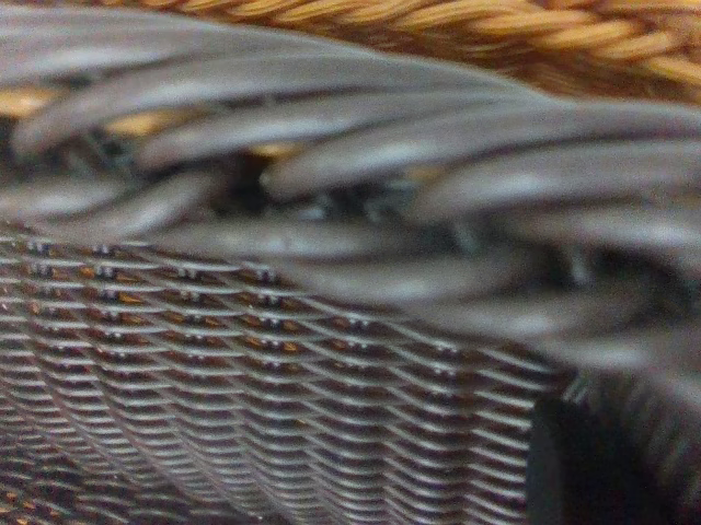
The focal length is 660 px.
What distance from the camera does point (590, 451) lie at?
0.103 meters

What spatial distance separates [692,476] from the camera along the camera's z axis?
10.8 centimetres

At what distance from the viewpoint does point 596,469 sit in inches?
3.87
